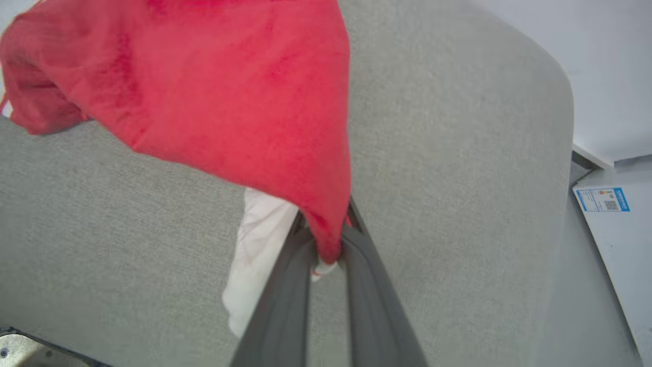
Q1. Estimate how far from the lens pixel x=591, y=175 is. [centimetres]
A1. 73.0cm

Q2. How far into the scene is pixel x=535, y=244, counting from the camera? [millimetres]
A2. 264mm

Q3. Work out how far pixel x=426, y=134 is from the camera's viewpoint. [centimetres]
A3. 24.5cm

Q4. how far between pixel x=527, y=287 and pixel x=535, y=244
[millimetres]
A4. 47mm

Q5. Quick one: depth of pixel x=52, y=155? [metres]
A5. 0.179m

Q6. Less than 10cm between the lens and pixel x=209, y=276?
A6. No

